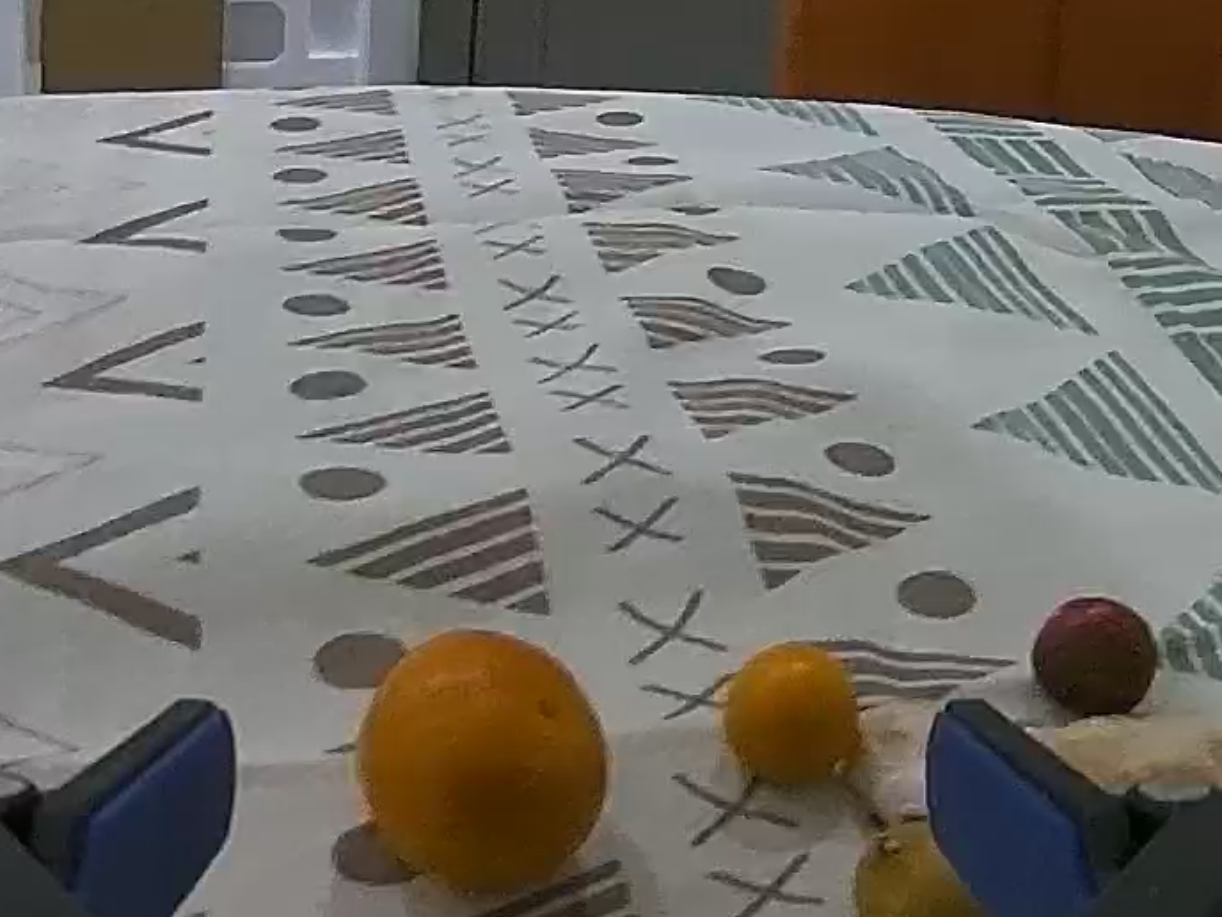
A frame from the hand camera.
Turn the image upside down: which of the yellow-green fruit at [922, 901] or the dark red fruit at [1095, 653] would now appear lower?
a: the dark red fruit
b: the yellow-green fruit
a
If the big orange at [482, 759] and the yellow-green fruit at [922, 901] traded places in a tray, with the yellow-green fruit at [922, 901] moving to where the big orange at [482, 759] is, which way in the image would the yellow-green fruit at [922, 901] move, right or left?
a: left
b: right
a
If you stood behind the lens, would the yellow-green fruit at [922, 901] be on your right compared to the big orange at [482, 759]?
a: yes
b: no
a
